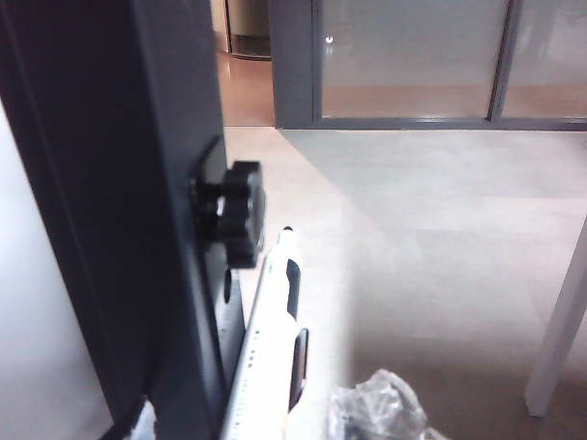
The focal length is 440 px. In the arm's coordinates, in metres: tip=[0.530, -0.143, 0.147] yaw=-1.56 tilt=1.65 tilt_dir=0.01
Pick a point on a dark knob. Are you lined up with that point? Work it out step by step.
Dark knob: pixel (242, 218)
Spot straight below the gripper: (245, 435)
Gap right in the picture ≈ 0.002 m
Gap up in the picture ≈ 0.011 m
Picture right, in the arm's axes = (cos(yaw), sin(yaw)) = (cos(-1.56), sin(-1.56)) = (0.011, -1.000)
Picture up, in the arm's axes = (-sin(yaw), cos(yaw)) = (1.000, 0.011)
Move = gap right × picture right + gap up × picture up = 0.002 × (0.011, -1.000) + 0.011 × (1.000, 0.011) = (0.011, -0.002) m
Target = tip + move = (0.530, -0.143) + (0.011, -0.002) = (0.541, -0.145) m
Distance to move = √(0.011² + (-0.002)²) = 0.011 m
Lined up (within 0.02 m)? 0.011 < 0.02, so yes
